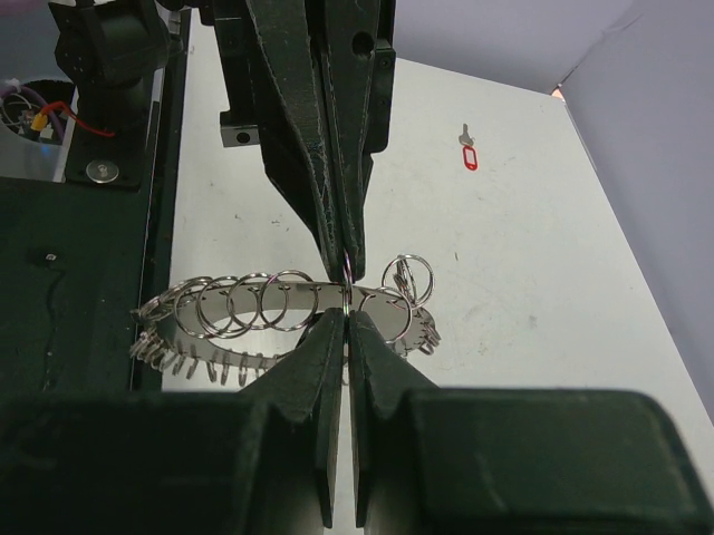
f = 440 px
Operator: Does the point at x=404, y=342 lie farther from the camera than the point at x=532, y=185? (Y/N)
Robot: N
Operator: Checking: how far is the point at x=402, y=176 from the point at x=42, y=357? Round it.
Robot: Approximately 0.46 metres
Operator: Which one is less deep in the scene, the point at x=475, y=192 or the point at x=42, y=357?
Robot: The point at x=42, y=357
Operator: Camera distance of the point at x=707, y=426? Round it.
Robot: Approximately 0.59 metres
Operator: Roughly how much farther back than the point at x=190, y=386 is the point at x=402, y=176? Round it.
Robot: Approximately 0.22 metres
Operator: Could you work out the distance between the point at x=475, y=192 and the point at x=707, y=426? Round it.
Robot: Approximately 0.45 metres
